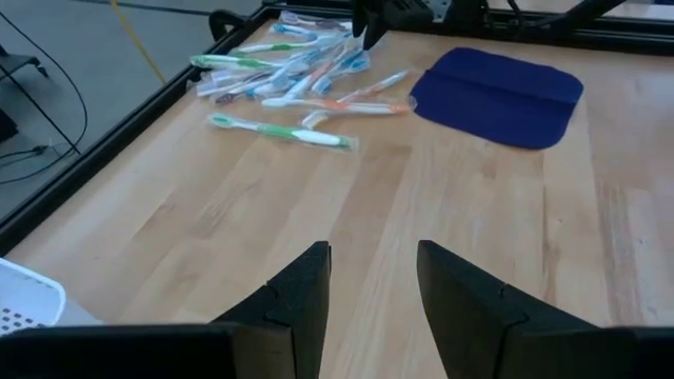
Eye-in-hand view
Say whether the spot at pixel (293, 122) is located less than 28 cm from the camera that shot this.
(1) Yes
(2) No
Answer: (2) No
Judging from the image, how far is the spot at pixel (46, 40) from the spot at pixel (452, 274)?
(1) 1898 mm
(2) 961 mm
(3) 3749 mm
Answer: (3) 3749 mm
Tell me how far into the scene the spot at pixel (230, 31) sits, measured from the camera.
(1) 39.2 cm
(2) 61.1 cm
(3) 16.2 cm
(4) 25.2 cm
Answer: (2) 61.1 cm
